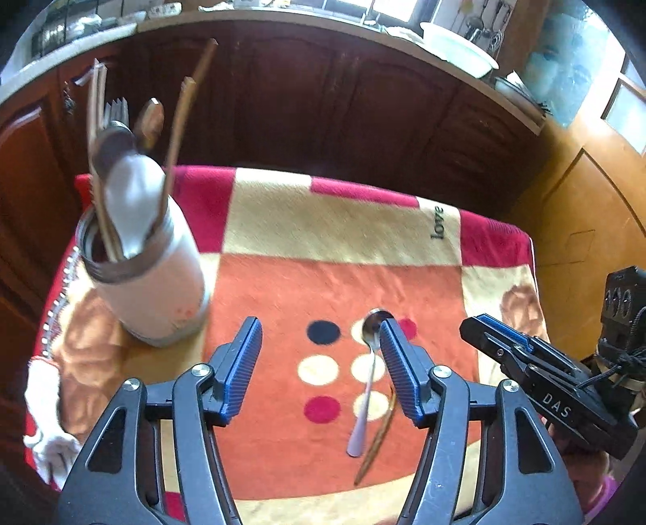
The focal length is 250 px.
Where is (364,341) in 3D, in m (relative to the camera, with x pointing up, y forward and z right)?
(-0.084, 0.261, 0.049)

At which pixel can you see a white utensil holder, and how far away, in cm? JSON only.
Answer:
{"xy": [156, 283], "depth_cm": 14.3}

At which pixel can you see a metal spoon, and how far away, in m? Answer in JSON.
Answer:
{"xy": [366, 388], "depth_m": 0.228}

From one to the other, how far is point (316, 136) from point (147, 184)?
34.43 inches

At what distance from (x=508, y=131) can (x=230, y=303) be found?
1217 millimetres

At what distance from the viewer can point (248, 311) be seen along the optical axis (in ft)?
0.82

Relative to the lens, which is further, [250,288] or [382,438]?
[250,288]

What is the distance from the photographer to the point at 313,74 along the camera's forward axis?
0.67 metres

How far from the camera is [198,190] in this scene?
27.1 cm

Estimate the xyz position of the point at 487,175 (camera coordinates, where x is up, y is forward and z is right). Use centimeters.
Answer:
(43.3, 95.8, 81.6)

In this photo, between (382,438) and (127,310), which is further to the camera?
(382,438)

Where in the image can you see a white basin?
(460, 49)

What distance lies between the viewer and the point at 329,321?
26.6 cm

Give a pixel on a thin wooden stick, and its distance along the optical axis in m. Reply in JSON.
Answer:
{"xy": [378, 438], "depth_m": 0.200}

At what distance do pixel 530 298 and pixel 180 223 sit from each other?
1.825 feet

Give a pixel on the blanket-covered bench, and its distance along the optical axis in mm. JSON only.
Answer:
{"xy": [347, 226], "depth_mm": 314}

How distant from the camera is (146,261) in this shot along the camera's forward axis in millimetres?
130

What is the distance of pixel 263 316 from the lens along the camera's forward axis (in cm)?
25.1

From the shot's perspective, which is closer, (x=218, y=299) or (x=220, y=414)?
(x=220, y=414)

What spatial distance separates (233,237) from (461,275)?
331mm

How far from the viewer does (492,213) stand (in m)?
1.06

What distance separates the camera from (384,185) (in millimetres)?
1076
